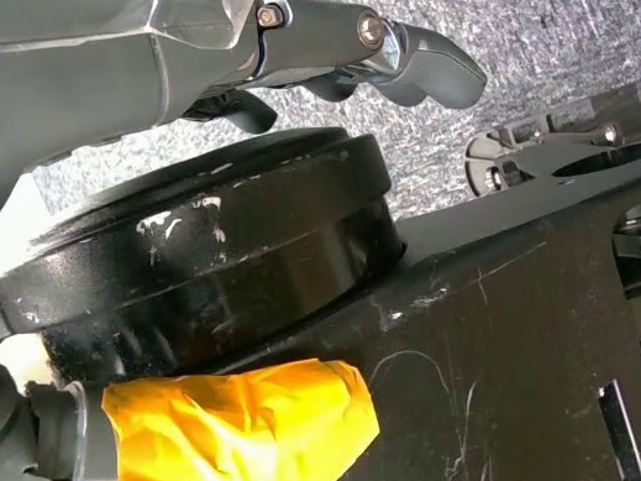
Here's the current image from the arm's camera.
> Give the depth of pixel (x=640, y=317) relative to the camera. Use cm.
20.9 cm.
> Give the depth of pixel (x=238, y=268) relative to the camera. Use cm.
13.2 cm.
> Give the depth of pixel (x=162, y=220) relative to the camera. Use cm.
12.4 cm.
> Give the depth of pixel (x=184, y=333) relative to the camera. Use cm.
13.2 cm.
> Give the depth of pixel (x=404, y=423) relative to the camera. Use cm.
14.8 cm.
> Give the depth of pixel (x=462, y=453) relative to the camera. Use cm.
15.8 cm.
